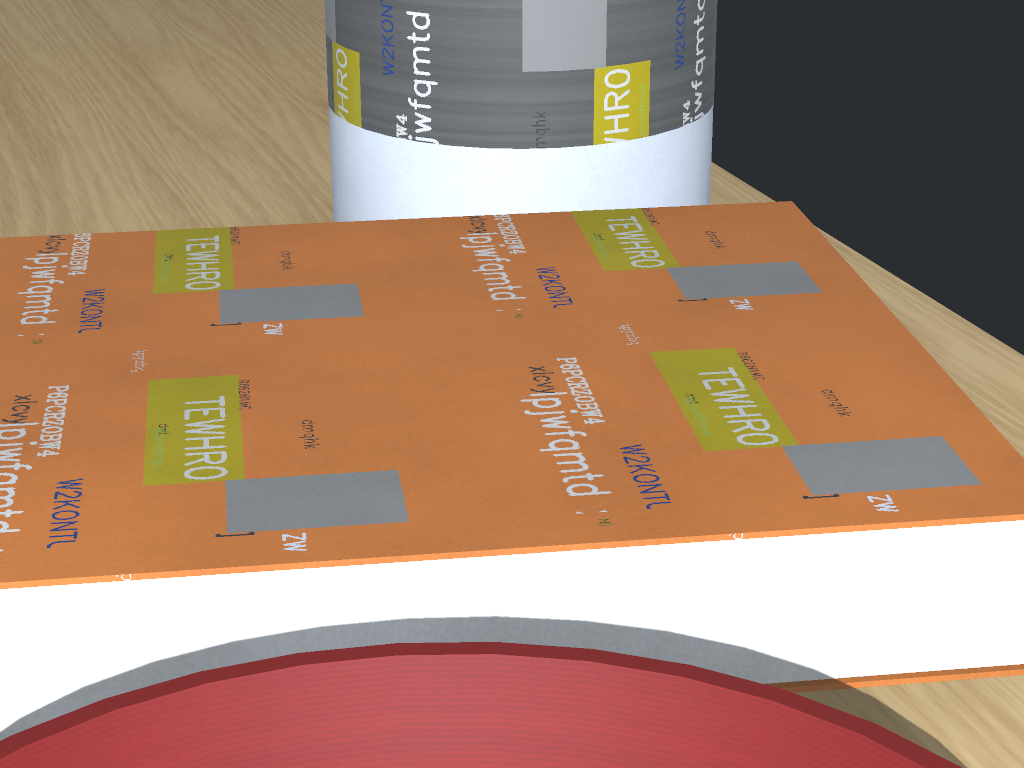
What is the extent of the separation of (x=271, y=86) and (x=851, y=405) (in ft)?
1.141

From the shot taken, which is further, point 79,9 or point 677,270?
point 79,9

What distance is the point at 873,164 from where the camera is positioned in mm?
1077

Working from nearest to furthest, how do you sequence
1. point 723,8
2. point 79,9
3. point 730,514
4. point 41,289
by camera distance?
point 730,514 → point 41,289 → point 79,9 → point 723,8

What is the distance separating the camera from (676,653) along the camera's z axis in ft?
0.999

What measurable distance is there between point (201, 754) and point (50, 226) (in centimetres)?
29.8

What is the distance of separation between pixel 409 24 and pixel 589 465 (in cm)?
14.7

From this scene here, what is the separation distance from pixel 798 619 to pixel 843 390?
2.14 inches

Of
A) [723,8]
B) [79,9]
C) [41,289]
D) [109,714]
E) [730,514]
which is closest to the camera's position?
[109,714]

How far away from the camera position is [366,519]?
0.988 feet

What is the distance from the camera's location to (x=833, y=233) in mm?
1129

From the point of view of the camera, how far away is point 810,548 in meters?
0.301

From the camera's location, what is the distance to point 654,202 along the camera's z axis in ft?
1.479

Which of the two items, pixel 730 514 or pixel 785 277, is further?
pixel 785 277

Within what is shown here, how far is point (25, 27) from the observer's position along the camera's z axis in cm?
72.7

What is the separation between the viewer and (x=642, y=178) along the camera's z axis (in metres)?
0.446

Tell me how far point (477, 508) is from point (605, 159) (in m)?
0.153

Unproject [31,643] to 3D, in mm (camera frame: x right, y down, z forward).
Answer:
(-67, 36, 289)

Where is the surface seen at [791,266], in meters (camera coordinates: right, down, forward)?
(0.054, -0.023, 0.404)

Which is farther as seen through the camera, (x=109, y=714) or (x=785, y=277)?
(x=785, y=277)

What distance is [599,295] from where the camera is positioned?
38.9 centimetres

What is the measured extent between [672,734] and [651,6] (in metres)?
0.224

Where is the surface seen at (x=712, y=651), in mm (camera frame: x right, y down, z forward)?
(29, 39, 305)
